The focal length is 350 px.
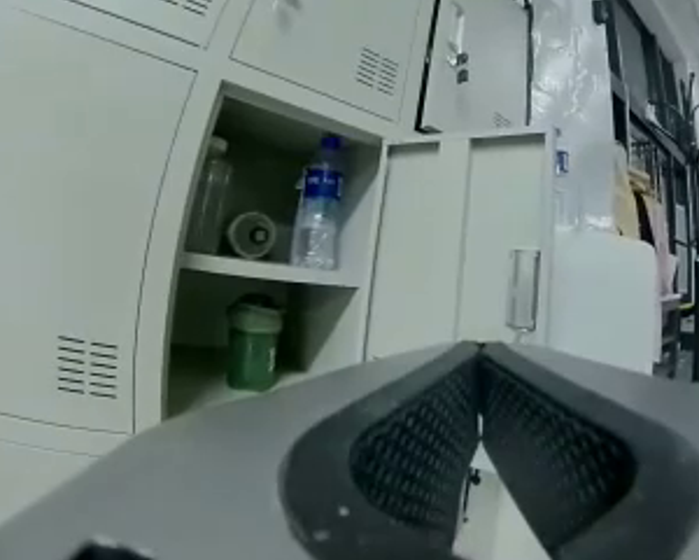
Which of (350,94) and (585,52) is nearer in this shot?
(350,94)

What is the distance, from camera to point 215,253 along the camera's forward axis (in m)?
0.589

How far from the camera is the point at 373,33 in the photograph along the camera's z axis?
46.6 centimetres

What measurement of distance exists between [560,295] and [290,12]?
0.626 m

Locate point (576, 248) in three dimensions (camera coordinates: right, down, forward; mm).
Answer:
(408, -39, 558)

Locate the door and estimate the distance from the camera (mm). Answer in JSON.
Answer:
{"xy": [415, 241], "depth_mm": 467}

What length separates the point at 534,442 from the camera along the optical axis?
83 millimetres

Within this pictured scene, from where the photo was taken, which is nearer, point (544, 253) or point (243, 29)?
point (544, 253)

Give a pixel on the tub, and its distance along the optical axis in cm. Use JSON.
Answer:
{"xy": [255, 344], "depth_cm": 60.9}

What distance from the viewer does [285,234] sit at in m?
0.715

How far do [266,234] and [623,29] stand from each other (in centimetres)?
462.9

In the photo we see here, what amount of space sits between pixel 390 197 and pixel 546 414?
0.454 meters

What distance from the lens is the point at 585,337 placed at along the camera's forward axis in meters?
0.590

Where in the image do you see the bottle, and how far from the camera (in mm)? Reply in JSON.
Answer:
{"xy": [318, 206], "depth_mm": 600}

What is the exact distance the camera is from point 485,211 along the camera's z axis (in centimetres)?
40.2

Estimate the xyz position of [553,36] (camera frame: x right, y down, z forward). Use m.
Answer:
(0.504, -0.621, 0.654)

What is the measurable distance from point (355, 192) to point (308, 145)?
129mm

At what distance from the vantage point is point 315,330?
69.2 centimetres

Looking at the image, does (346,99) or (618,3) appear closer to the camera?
(346,99)

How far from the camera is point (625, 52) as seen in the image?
8.250 feet
